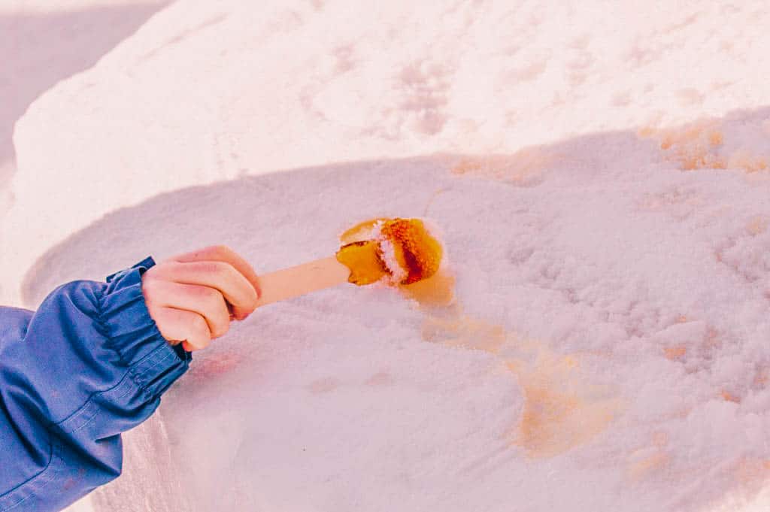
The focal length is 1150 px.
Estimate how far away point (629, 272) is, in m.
0.762
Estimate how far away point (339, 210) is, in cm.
88.3
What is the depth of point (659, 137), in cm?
86.2
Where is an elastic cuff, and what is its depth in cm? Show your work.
Location: (138, 331)
Endpoints: (113, 274), (165, 388)
Apparent size = √((165 − 113)² + (388 − 274)²) = 125 px
Actual size ≈ 7.7 cm
Depth = focal length × actual size / apparent size = 1150 × 7.7 / 125 = 70.8 cm
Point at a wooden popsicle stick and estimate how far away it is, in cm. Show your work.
Location: (301, 280)
Endpoints: (260, 291), (350, 268)
Apparent size = √((350 − 260)² + (291 − 268)²) = 93 px
Actual size ≈ 5.9 cm
Depth = focal length × actual size / apparent size = 1150 × 5.9 / 93 = 73.0 cm
